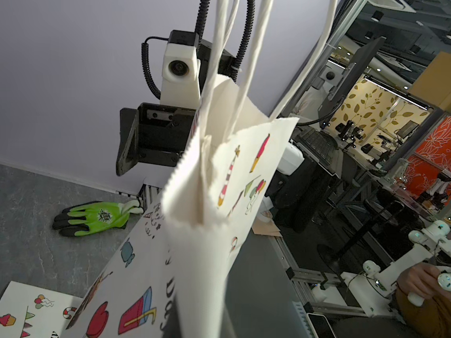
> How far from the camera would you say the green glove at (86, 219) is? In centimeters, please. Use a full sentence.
The green glove at (86, 219) has a depth from the camera of 66 cm.
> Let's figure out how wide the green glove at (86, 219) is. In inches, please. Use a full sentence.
The green glove at (86, 219) has a width of 3 in.
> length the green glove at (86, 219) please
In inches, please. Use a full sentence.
At its longest, the green glove at (86, 219) measures roughly 9 in.
